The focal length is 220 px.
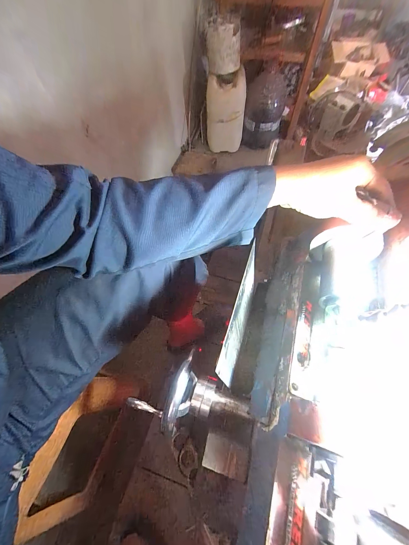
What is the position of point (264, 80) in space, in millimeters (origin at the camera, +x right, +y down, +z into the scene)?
(379, -1207, 1391)

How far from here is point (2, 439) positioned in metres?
0.316

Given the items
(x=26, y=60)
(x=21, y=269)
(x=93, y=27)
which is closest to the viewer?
(x=21, y=269)

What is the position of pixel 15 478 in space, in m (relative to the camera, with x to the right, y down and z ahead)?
(-0.280, 0.306, 0.329)

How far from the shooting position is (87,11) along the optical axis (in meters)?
0.657

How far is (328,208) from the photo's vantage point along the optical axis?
10.99 inches

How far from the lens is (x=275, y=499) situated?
20.3 centimetres

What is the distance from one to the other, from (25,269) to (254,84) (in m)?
1.795

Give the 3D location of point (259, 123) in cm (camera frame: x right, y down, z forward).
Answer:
(38.4, -103.7, 153.8)

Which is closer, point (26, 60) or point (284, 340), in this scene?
point (284, 340)

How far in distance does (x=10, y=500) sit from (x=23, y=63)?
99.9 centimetres

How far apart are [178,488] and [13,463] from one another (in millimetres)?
477

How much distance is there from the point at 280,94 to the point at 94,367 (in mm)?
1942

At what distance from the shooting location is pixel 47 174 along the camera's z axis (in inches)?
8.74

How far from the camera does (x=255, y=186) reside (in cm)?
26.2

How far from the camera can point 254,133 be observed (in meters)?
1.595

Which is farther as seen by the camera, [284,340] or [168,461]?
[168,461]

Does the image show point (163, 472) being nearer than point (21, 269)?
No

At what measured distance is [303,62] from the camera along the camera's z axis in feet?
4.691

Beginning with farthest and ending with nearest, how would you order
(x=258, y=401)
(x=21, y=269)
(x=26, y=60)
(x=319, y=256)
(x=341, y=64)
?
(x=341, y=64)
(x=26, y=60)
(x=319, y=256)
(x=258, y=401)
(x=21, y=269)

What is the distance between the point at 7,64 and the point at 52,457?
101.1cm

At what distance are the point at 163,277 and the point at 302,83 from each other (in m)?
1.942

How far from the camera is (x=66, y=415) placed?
457 millimetres
